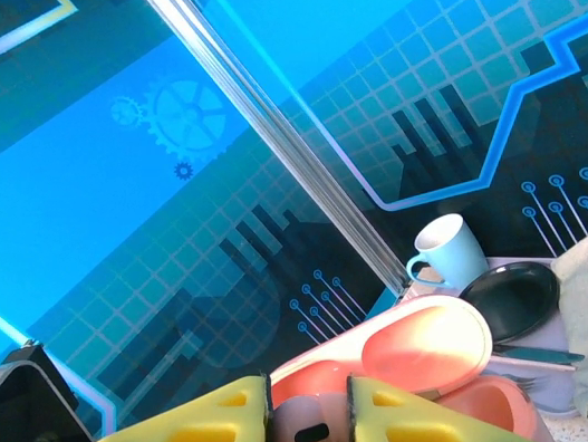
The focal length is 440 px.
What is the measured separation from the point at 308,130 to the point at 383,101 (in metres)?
0.177

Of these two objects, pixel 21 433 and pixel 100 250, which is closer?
pixel 21 433

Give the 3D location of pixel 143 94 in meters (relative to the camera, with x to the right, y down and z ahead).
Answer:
(-0.237, -0.199, 0.699)

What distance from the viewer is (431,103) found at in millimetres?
579

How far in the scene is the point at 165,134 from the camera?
707 millimetres

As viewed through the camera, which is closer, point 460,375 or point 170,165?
point 460,375

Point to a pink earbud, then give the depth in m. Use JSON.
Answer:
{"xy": [305, 440], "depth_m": 0.078}

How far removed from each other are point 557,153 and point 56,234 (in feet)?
2.155

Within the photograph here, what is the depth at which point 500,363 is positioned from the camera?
520 millimetres

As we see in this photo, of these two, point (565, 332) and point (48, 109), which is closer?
point (565, 332)

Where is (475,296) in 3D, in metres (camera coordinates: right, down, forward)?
(0.268, 0.111, 0.631)

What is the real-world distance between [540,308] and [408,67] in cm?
34.9

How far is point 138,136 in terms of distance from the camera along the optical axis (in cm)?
68.6

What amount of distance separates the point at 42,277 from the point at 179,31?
439mm

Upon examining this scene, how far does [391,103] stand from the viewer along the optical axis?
2.039ft

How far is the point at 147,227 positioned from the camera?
26.43 inches

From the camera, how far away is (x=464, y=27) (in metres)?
0.487

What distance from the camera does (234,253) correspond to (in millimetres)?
733
